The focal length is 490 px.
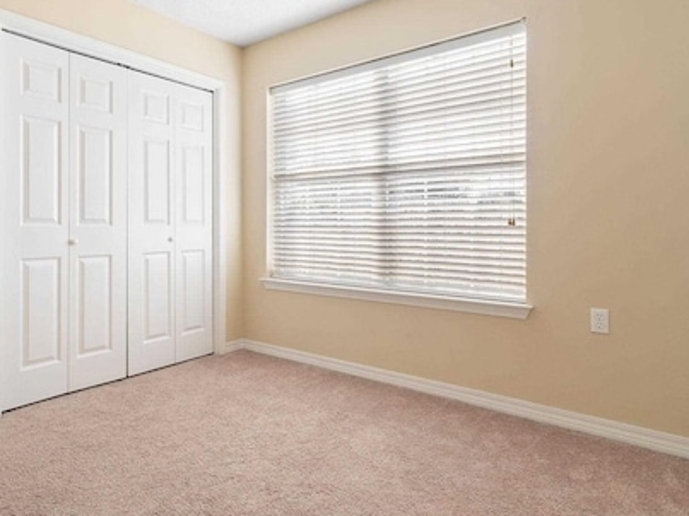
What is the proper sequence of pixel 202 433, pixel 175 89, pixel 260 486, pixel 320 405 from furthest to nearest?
pixel 175 89 > pixel 320 405 > pixel 202 433 > pixel 260 486

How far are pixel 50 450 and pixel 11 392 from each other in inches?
25.6

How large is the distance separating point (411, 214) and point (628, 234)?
1.12 m

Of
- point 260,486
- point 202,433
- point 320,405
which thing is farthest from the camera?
point 320,405

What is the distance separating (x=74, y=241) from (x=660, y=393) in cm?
312

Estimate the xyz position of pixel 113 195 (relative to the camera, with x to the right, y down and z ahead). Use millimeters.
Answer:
(-1502, -406, 2943)

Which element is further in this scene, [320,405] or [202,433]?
[320,405]

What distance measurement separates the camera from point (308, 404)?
2831 mm

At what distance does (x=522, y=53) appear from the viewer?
8.95 ft

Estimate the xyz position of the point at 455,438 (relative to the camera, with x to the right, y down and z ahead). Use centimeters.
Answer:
(51, 86, 249)

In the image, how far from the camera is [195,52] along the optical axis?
3429mm

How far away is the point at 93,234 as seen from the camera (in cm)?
283

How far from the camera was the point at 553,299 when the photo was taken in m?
2.70

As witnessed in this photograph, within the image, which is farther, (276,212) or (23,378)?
(276,212)

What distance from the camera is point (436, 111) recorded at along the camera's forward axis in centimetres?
300

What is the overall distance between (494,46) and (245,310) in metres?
2.60

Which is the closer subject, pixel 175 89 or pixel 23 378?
pixel 23 378

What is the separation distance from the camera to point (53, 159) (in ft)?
8.48

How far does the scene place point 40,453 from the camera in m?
2.04

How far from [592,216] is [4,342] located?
311cm

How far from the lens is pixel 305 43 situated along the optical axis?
3.48 meters

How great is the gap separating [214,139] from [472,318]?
229 cm

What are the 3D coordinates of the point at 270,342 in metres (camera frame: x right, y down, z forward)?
(-0.60, 0.66, 3.83)
